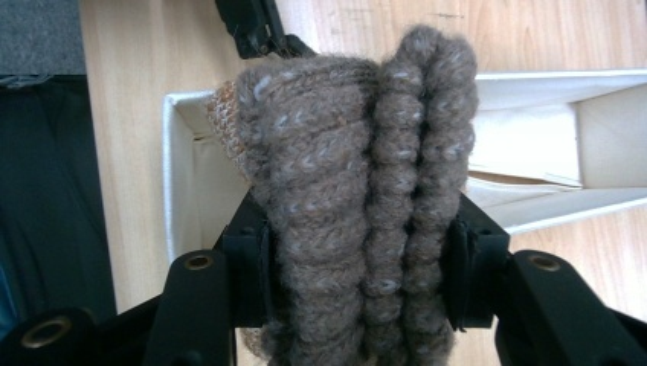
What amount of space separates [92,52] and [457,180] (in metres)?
0.279

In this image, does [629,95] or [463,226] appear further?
[629,95]

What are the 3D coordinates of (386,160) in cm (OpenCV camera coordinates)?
(1.5, -0.5, 7.6)

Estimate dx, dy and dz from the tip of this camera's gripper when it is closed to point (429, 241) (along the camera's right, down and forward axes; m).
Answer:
(0.016, 0.007, -0.034)

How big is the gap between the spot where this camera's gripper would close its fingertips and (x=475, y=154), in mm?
246

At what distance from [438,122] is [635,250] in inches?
18.36

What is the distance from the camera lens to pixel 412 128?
2.93 inches

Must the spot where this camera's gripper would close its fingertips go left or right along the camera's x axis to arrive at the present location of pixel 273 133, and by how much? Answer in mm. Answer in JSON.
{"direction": "left", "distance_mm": 20}

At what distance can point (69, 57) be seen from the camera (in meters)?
0.744

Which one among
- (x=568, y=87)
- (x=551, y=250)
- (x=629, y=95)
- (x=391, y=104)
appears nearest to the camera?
(x=391, y=104)

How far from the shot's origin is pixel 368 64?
82 mm

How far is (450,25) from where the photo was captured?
324mm

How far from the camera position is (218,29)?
267 millimetres

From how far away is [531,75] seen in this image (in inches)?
8.72

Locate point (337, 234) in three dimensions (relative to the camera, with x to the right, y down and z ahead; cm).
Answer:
(0.3, 1.2, 7.5)

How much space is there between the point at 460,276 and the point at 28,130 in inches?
14.10

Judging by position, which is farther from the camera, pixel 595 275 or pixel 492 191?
pixel 595 275

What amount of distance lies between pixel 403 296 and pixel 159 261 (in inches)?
8.77

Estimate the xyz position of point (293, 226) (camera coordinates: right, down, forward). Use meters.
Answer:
(-0.006, 0.010, 0.074)

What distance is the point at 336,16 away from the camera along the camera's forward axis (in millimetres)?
296

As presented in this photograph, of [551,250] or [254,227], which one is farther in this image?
[551,250]

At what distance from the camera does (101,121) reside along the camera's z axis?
0.243 m

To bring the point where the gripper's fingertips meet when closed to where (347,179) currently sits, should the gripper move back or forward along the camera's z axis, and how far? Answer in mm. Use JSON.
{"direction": "back", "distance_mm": 36}

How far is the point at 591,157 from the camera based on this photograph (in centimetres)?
33.8

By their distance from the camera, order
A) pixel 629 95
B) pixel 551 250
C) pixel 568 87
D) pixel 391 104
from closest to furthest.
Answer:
pixel 391 104
pixel 568 87
pixel 629 95
pixel 551 250

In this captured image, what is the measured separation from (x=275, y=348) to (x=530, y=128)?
1.140 feet
